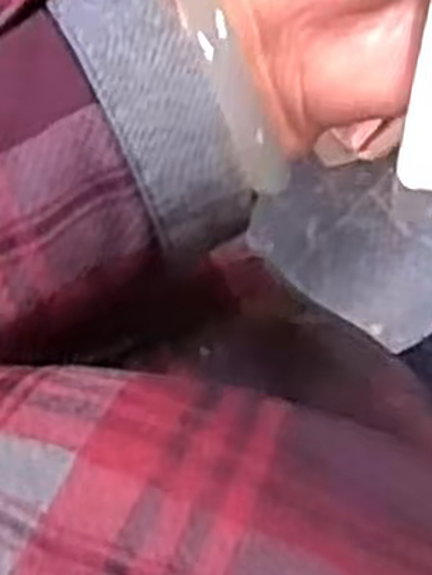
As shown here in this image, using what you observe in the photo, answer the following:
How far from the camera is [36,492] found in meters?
0.23

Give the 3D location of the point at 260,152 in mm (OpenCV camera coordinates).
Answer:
(13, -38, 313)

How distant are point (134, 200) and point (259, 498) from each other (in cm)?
9.7

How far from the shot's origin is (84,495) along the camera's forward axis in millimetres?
228

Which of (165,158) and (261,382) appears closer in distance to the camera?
(165,158)

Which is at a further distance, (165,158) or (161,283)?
(161,283)

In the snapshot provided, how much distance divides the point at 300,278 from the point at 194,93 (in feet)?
1.73

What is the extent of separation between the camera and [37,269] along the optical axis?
0.987 feet

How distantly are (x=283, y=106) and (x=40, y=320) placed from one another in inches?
3.57

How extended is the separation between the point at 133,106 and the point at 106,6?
0.03 meters

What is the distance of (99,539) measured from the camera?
22.2 centimetres

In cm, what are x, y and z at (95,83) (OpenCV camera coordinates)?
(-3.1, -5.3, 28.9)

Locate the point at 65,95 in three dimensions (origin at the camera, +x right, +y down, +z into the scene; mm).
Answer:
(-39, -50, 288)

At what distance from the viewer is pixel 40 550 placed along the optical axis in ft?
0.71

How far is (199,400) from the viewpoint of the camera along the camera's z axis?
0.27m

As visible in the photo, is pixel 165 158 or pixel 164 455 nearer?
pixel 164 455

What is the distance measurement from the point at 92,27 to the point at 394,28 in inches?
3.43

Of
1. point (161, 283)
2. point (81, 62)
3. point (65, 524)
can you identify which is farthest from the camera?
point (161, 283)

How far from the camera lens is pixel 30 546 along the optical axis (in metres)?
0.22

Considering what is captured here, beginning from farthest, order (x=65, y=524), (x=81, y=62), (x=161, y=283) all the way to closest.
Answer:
(x=161, y=283)
(x=81, y=62)
(x=65, y=524)

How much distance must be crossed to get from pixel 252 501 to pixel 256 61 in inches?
5.03

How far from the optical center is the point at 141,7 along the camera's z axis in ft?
0.97

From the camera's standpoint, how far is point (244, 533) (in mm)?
232
